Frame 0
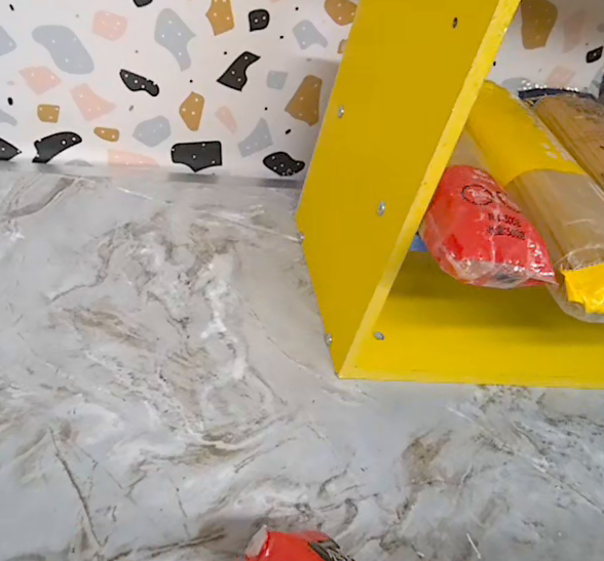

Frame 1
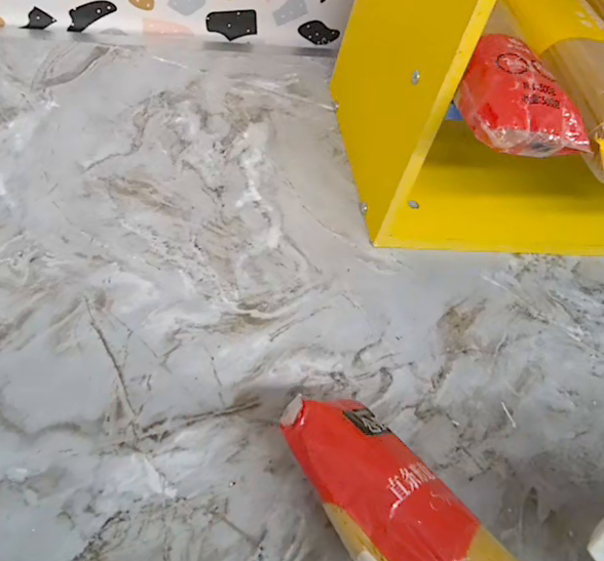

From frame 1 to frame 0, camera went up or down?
up

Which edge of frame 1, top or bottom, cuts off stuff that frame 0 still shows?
top

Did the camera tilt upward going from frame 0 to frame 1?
no

